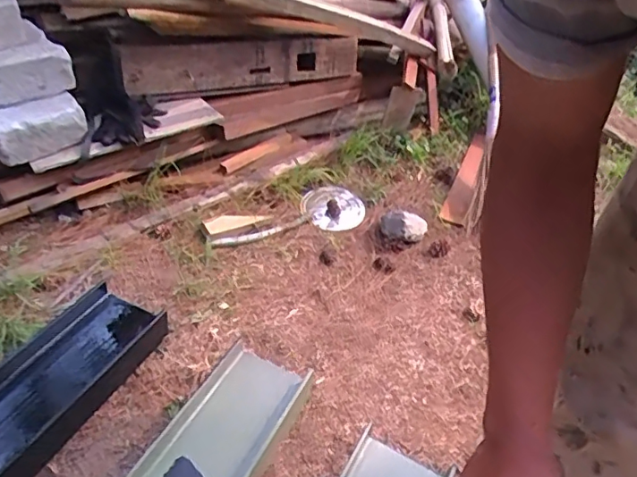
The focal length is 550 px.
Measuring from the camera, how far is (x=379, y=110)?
2024mm

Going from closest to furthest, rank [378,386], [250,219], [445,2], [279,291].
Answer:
[378,386], [279,291], [250,219], [445,2]

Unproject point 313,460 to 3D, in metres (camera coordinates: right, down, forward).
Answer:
(-0.009, 0.391, 0.974)

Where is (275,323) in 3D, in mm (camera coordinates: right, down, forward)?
(-95, 187, 1213)

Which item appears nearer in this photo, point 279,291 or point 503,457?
point 503,457

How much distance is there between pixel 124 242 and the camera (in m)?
1.34

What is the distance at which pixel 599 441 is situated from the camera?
2.118ft

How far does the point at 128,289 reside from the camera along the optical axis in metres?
1.23

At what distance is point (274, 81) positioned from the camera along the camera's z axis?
65.56 inches

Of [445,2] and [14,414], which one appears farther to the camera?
[445,2]

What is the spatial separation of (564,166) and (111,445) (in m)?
0.86

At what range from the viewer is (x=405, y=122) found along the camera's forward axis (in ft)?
5.93

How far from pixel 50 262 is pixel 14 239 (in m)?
0.11

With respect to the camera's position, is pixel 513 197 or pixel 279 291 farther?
pixel 279 291

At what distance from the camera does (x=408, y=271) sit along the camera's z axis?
1406 mm

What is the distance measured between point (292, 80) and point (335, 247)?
580mm

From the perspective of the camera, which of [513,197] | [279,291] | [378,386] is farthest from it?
[279,291]

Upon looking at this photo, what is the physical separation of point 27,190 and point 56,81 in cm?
26.9

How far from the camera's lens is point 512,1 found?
333 millimetres

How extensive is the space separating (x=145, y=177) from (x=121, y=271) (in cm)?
29.5

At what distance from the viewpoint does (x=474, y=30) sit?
211.1 centimetres

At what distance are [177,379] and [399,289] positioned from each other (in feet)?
1.85

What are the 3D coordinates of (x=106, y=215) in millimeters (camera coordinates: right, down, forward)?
(-535, -57, 1394)
